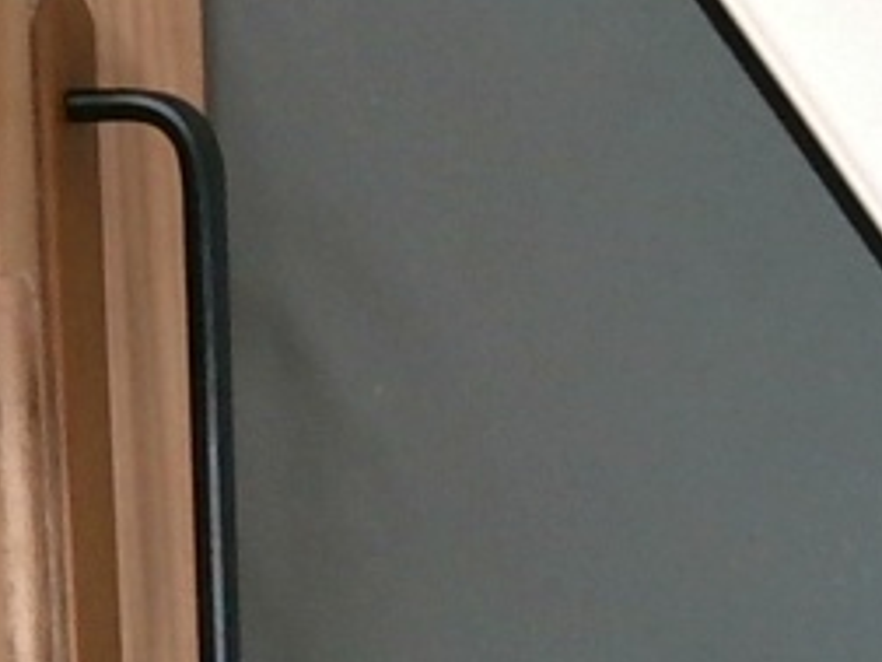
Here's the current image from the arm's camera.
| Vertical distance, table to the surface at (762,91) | 0.0 cm. |
